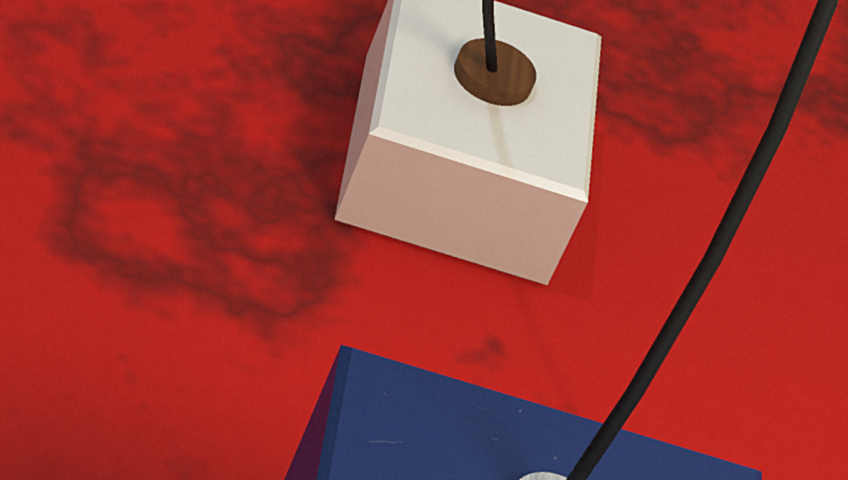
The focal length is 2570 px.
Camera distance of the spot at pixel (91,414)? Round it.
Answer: 66 cm
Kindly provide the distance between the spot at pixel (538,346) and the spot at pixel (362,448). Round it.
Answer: 24 cm
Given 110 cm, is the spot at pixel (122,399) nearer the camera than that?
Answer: yes
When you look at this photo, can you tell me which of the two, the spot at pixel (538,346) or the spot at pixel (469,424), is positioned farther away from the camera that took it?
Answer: the spot at pixel (538,346)
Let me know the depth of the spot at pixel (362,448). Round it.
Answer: 49 cm
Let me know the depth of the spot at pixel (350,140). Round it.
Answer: 77 cm
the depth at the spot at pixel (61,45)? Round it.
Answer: 76 cm
